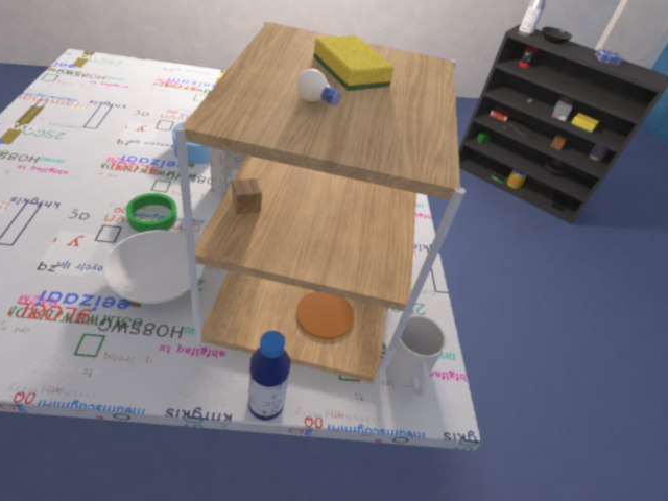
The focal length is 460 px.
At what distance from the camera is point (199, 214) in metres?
0.906

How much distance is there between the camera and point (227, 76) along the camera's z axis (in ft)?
1.767

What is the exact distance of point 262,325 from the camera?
0.728 meters

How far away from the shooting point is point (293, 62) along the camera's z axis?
1.948 feet

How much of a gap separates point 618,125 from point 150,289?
236.2cm

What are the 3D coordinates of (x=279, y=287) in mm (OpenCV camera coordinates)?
(-95, 63, 788)

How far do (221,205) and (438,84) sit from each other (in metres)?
0.336

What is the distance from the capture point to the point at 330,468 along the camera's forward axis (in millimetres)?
1386

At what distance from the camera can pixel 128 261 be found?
0.775 metres

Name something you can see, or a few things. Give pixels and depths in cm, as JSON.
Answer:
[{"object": "block", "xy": [246, 195], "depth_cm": 61.8}, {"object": "mug", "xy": [422, 342], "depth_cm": 74.1}, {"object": "bowl", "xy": [149, 267], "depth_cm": 78.7}, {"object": "coaster", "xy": [325, 315], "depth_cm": 75.6}]

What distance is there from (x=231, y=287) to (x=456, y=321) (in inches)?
51.14

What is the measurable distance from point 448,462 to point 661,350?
1.119 metres

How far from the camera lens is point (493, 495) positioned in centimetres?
140.9

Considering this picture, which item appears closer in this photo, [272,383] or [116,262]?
[272,383]

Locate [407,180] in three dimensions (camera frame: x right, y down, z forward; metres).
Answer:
(0.070, -0.068, 0.447)

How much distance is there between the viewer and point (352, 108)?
20.86 inches

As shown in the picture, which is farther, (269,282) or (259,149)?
(269,282)

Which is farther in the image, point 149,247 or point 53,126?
point 53,126
